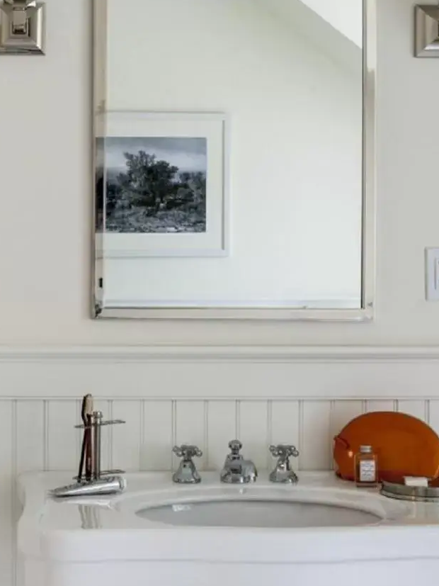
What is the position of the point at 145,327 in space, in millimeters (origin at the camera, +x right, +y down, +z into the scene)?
(-136, 64, 1937)

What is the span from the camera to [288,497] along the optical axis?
180cm

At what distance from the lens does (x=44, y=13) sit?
6.22ft

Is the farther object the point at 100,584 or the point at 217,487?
the point at 217,487

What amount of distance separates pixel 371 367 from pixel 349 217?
0.28 m

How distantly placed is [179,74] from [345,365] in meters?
0.62

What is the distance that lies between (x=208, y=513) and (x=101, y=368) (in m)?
0.33

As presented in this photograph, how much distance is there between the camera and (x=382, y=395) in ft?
6.48

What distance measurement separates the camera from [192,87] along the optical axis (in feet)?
6.32

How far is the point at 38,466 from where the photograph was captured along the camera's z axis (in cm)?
192

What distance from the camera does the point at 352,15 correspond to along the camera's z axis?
6.42ft

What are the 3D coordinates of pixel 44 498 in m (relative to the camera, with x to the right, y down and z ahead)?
(-0.28, 0.33, 1.68)

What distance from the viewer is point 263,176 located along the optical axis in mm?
1949

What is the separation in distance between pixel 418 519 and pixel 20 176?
0.92 metres

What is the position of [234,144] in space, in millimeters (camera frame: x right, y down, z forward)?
(28, -274, 1943)

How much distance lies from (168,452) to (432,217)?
0.66m

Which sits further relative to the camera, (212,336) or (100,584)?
(212,336)

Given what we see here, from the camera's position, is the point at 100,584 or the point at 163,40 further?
the point at 163,40

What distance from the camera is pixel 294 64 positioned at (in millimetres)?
1946

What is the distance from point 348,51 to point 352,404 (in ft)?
2.14

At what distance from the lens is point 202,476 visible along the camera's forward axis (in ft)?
6.23
